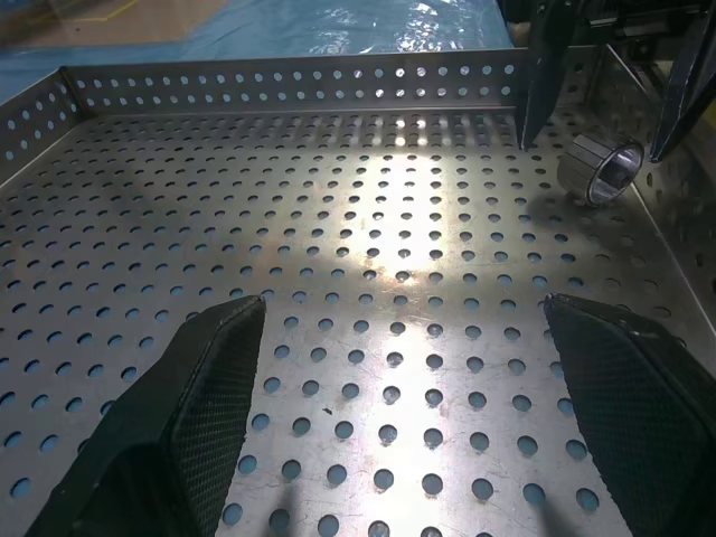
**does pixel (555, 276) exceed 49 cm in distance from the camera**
no

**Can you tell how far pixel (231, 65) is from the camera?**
32.4 cm

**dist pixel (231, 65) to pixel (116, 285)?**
19.5 cm

